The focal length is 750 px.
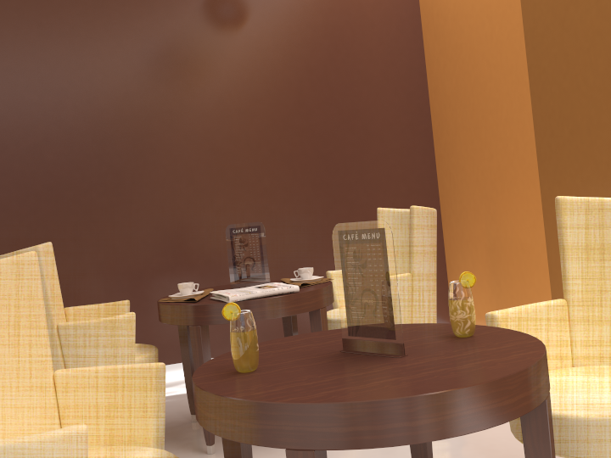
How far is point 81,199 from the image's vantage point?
194 inches

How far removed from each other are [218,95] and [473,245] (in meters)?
2.02

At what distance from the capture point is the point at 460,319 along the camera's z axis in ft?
6.54

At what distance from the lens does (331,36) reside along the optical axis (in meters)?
5.37

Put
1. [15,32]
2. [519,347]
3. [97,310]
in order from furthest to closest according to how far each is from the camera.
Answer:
[15,32]
[97,310]
[519,347]

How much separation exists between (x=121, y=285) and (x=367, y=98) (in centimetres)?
216

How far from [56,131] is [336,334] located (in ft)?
10.7

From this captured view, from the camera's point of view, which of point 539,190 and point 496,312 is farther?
point 539,190

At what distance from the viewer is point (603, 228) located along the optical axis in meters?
2.48

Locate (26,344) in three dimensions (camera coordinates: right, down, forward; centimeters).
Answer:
(-77, 32, 210)

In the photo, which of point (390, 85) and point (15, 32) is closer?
point (15, 32)

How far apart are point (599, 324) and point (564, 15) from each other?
1.79 m

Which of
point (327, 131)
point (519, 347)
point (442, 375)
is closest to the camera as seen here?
point (442, 375)

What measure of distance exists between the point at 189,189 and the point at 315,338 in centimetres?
309

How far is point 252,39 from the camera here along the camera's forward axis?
5.24m

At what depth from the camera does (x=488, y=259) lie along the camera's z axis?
15.8 ft

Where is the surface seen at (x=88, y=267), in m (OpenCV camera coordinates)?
(-1.42, 0.25, 4.94)

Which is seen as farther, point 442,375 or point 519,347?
point 519,347

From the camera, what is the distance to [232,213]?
5.22 meters

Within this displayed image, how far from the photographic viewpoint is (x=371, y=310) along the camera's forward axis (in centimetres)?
192

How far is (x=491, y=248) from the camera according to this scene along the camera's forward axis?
4739mm

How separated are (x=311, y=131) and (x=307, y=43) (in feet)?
2.06

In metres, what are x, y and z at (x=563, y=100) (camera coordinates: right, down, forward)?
(1.28, -0.64, 3.71)
